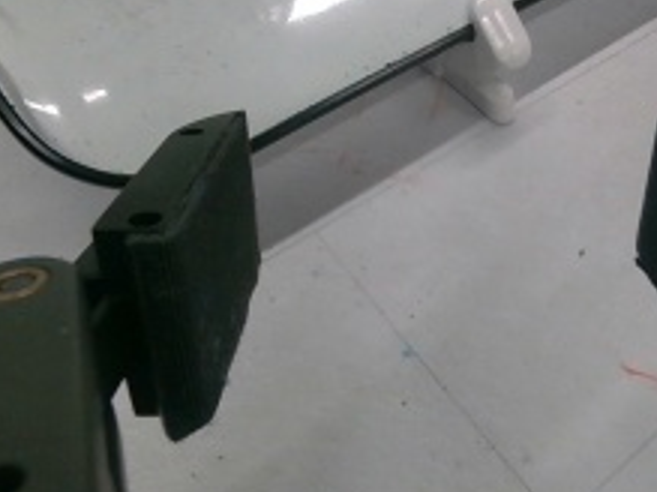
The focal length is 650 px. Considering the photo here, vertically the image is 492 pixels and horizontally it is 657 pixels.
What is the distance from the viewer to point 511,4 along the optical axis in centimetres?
16.8

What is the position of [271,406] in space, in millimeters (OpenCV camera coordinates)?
(-12, 36, 149)

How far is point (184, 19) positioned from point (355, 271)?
7.1 centimetres

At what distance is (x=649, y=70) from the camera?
0.198m

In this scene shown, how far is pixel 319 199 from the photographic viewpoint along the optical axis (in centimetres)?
17.9

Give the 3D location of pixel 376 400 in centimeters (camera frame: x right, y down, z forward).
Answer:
(1.1, 3.5, 14.8)

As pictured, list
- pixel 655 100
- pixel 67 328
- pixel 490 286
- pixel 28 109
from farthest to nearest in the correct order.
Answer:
pixel 655 100 → pixel 490 286 → pixel 28 109 → pixel 67 328

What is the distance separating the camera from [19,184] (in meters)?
0.192

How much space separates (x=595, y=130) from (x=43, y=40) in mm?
146

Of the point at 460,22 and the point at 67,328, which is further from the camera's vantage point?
the point at 460,22

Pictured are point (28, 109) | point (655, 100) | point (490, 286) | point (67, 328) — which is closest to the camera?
point (67, 328)

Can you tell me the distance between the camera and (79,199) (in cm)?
18.8

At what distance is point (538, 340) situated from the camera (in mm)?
152

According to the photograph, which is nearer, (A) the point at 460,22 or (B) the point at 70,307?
(B) the point at 70,307

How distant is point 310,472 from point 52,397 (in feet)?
0.284

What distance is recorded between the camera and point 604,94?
0.634 feet

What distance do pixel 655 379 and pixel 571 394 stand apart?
0.068 ft

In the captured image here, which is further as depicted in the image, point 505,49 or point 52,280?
point 505,49

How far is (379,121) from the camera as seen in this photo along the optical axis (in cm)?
19.4

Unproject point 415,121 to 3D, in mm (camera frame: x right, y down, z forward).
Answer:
(27, -37, 192)

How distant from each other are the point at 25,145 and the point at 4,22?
0.025 meters

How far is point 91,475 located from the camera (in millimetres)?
56

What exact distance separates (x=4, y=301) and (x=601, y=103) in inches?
6.84
